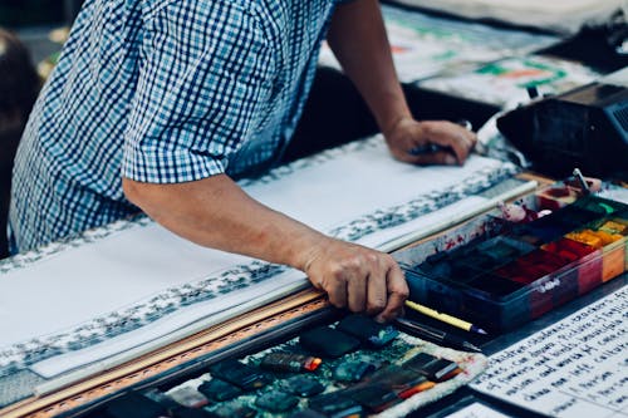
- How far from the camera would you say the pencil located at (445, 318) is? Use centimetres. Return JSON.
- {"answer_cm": 148}
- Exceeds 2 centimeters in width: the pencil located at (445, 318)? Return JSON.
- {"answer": false}
